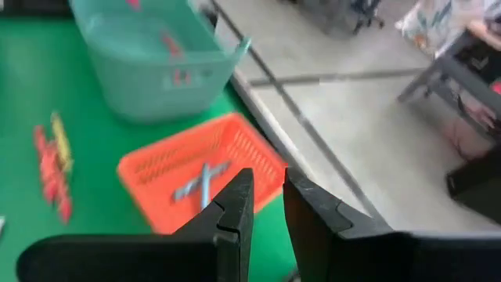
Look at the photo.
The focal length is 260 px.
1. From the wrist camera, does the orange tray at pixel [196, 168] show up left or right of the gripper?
left
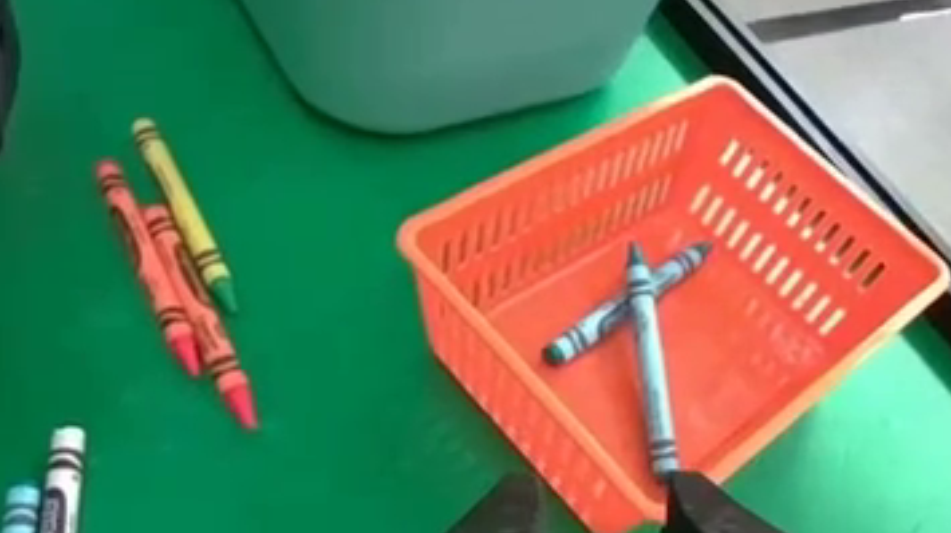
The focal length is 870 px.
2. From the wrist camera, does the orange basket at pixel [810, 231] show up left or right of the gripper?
right
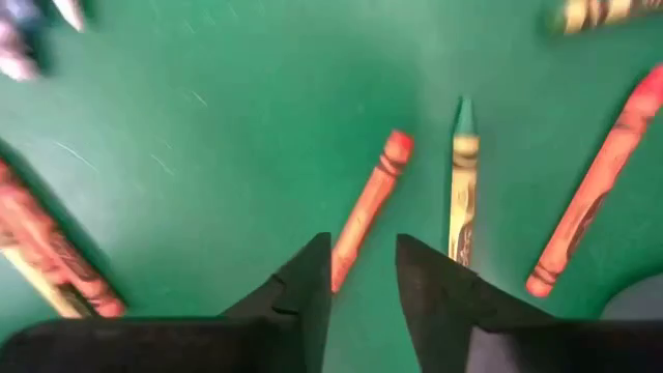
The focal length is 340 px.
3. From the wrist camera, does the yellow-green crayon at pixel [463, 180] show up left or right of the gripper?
right
